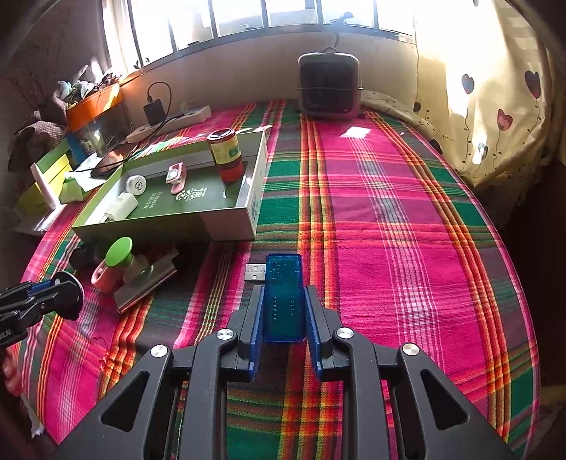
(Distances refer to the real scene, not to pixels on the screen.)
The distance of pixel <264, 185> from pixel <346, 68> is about 267mm.
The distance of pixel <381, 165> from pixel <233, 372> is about 265mm.
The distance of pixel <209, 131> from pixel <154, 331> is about 389mm.
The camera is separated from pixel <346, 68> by 275mm.
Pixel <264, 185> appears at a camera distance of 232mm.
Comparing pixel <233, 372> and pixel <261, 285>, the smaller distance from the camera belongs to pixel <233, 372>.
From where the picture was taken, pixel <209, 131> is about 389mm away.
